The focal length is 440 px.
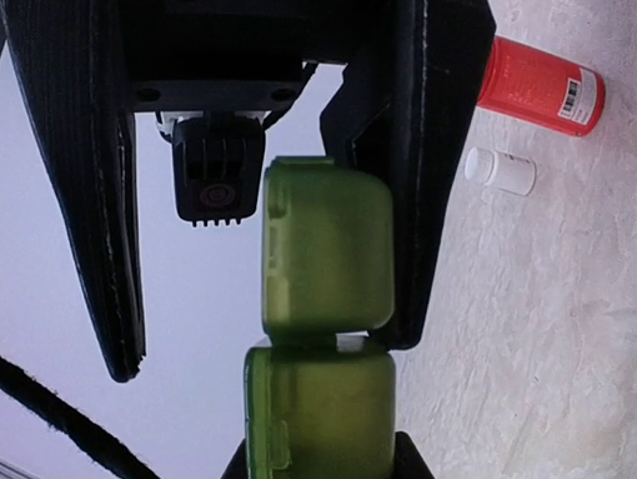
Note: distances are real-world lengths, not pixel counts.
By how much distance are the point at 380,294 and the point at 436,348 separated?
1.640 ft

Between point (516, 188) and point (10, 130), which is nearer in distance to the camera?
point (516, 188)

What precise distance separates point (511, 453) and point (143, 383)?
2.138 feet

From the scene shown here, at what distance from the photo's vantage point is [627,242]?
21.0 centimetres

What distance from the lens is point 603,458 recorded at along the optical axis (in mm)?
182

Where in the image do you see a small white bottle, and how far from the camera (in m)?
(501, 170), 0.349 m

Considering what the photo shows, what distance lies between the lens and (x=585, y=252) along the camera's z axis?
0.26m

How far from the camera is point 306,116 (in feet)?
2.36

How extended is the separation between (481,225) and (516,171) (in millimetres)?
127

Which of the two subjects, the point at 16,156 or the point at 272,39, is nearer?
the point at 272,39

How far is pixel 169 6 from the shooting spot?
0.08 meters

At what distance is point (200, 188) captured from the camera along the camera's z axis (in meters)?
0.17

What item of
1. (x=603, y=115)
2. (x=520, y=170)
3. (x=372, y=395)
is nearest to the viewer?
(x=372, y=395)

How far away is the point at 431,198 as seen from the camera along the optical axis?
9.1 cm

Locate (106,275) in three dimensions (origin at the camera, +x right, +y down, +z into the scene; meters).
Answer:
(-0.040, 0.007, 0.077)

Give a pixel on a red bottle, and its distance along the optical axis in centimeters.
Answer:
(538, 86), 25.1 centimeters

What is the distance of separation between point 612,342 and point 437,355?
33.1 cm

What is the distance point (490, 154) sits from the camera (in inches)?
13.90

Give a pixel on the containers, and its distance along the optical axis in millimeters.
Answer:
(327, 262), 72 millimeters

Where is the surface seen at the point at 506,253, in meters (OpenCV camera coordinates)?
(0.175, 0.013, 0.386)
